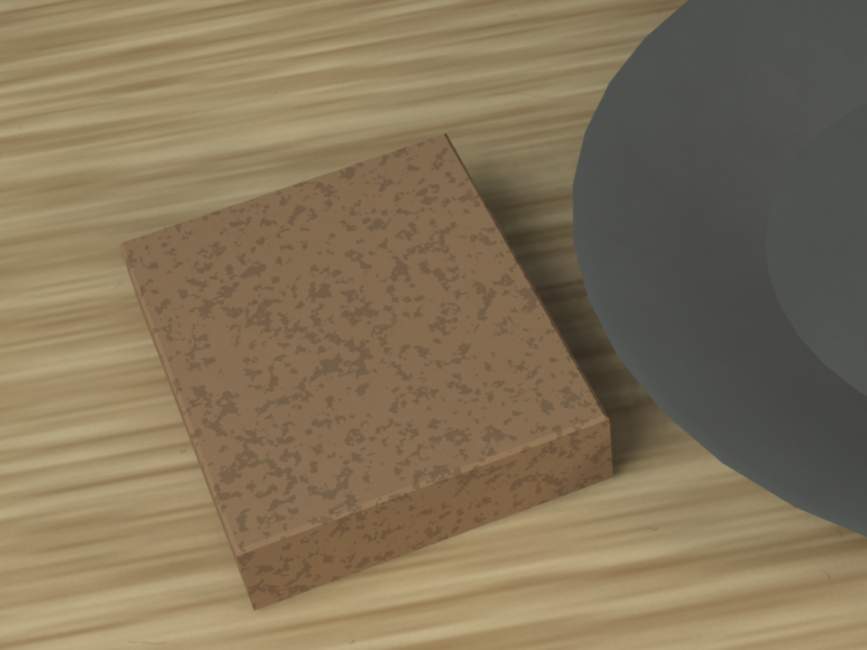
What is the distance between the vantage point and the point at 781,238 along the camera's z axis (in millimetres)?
425

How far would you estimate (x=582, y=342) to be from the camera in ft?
1.368

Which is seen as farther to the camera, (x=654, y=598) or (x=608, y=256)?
(x=608, y=256)

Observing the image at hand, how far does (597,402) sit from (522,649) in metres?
0.050

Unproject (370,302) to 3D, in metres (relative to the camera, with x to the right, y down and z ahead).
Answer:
(-0.013, -0.005, 0.403)

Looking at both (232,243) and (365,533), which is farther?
(232,243)

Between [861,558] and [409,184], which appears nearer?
[861,558]

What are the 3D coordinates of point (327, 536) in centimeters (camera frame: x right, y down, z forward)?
(-2.0, 4.0, 37.2)

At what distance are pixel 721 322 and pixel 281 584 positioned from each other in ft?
0.343

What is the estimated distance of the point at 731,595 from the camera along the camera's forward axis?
1.220ft

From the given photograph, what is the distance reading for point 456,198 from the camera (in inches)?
16.55

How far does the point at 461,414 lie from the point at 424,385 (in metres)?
0.011

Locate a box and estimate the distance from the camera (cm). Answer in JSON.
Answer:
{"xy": [363, 368], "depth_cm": 39.2}

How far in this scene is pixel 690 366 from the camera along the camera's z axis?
15.30 inches

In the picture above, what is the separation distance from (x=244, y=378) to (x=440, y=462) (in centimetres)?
4.6

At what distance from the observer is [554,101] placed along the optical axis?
1.532 ft

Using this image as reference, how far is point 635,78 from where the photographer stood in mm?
440

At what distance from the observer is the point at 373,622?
376 millimetres
